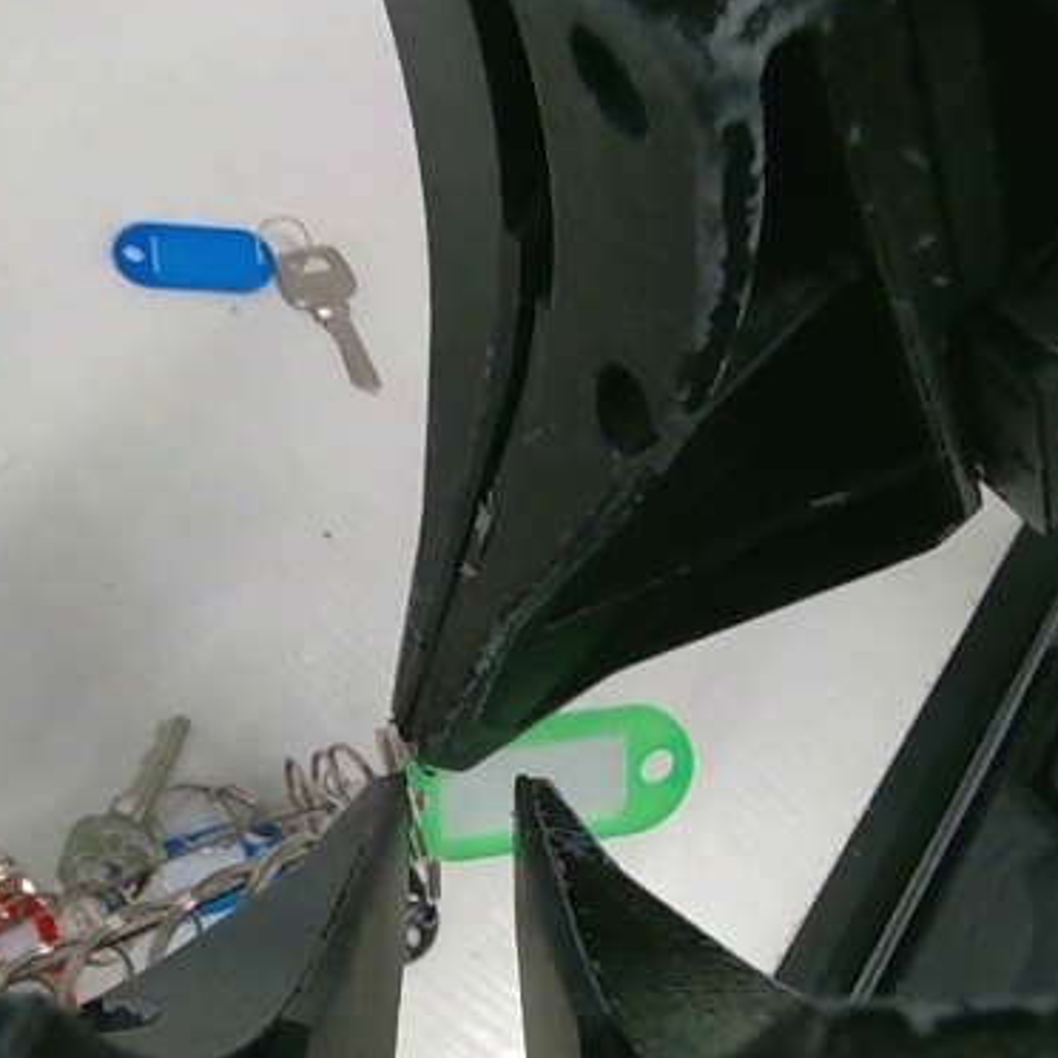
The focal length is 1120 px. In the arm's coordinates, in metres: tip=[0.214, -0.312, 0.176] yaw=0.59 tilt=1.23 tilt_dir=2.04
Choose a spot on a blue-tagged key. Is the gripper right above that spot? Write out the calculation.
Blue-tagged key: pixel (157, 254)
Where the gripper would land: (263, 919)
Gap right in the image ≈ -0.045 m
Gap up in the image ≈ 0.195 m
Image right, in the arm's axes = (cos(yaw), sin(yaw)) = (cos(0.59), sin(0.59)) = (0.831, 0.556)
Image up, in the arm's axes = (-sin(yaw), cos(yaw)) = (-0.556, 0.831)
Move = gap right · image right + gap up · image up = -0.045 · (0.831, 0.556) + 0.195 · (-0.556, 0.831) = (-0.146, 0.137) m
Target = tip + move = (0.214, -0.312) + (-0.146, 0.137) = (0.068, -0.175) m
Distance to move = √((-0.146)² + 0.137²) = 0.200 m
Lined up (within 0.02 m)? 0.200 ≥ 0.02, so no
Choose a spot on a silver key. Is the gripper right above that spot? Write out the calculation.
Silver key: pixel (314, 274)
Where the gripper would land: (263, 919)
Gap right in the image ≈ 0.003 m
Gap up in the image ≈ 0.202 m
Image right, in the arm's axes = (cos(yaw), sin(yaw)) = (cos(0.59), sin(0.59)) = (0.831, 0.556)
Image up, in the arm's axes = (-sin(yaw), cos(yaw)) = (-0.556, 0.831)
Move = gap right · image right + gap up · image up = 0.003 · (0.831, 0.556) + 0.202 · (-0.556, 0.831) = (-0.110, 0.170) m
Target = tip + move = (0.214, -0.312) + (-0.110, 0.170) = (0.104, -0.142) m
Distance to move = √((-0.110)² + 0.170²) = 0.202 m
Lined up (within 0.02 m)? 0.202 ≥ 0.02, so no
